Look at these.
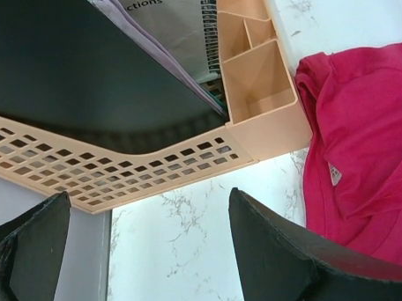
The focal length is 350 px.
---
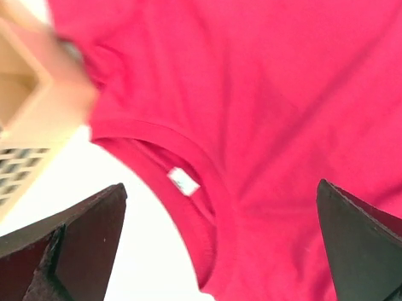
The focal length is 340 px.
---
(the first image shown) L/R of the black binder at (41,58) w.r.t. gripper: Left.
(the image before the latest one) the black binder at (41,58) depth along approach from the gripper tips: 12 centimeters.
